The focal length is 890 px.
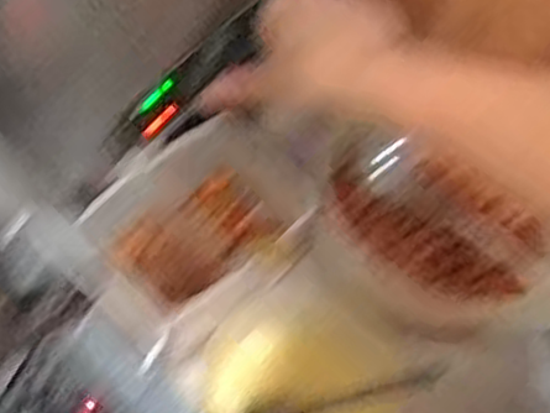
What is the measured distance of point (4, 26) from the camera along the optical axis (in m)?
0.626

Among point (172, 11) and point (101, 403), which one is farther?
point (172, 11)

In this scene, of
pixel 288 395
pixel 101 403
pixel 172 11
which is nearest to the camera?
pixel 101 403

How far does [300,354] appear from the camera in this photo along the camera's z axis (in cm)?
54.8

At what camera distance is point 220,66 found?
58.5 cm

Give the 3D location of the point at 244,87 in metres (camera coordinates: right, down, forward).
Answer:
(-0.020, -0.077, 0.579)

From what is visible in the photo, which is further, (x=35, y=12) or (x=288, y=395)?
(x=35, y=12)

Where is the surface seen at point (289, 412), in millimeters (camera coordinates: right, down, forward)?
(9, 125, 544)

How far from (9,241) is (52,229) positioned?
3.3 centimetres

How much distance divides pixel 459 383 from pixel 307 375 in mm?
89

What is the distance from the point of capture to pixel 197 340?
0.541 metres

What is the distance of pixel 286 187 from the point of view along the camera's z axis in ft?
1.859

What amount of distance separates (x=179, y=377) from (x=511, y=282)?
204 millimetres

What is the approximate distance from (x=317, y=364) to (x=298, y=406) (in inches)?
1.09

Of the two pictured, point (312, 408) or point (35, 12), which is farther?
point (35, 12)

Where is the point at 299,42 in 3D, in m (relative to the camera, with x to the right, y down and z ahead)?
(0.014, -0.100, 0.553)

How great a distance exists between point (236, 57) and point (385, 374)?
21.8cm

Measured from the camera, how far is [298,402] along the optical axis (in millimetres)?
545

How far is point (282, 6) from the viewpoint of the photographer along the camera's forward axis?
553 millimetres

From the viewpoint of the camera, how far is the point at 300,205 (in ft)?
1.857

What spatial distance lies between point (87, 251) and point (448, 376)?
231 mm

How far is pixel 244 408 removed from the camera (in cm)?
53.8

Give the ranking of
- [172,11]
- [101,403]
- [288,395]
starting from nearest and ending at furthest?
[101,403], [288,395], [172,11]
